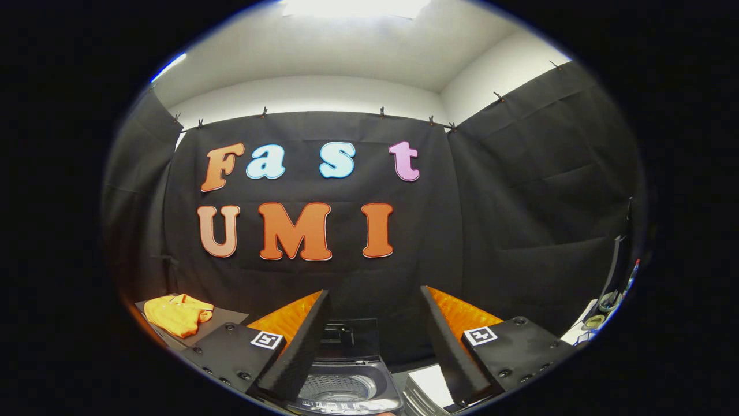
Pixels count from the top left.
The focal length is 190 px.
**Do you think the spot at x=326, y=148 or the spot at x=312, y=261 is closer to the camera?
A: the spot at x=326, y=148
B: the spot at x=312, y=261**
B

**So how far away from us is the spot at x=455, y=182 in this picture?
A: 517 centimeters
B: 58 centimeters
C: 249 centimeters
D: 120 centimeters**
D

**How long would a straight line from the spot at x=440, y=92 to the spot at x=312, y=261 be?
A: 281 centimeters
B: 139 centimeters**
A

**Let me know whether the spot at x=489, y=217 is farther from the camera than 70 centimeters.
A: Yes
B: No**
A

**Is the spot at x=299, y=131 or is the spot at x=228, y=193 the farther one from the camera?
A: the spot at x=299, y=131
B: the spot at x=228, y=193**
A

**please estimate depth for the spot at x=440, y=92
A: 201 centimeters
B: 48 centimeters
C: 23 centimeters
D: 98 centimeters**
A

